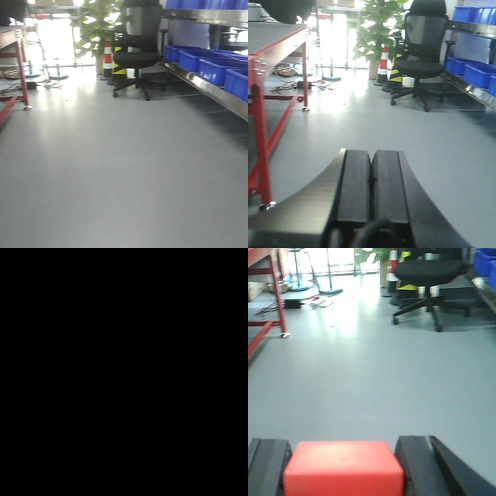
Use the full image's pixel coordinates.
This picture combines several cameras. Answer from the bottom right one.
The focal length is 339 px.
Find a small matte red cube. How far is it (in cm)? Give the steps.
Pixel: (342, 495)
Edges: (284, 492), (403, 492)
Size in pixels = 403 - 284 = 119 px
Real size: about 3.2 cm
Depth = focal length * real size / size in pixels = 339 * 3.2 / 119 = 9.1 cm
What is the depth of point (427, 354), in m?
2.303
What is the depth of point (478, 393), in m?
1.860
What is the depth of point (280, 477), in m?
0.092
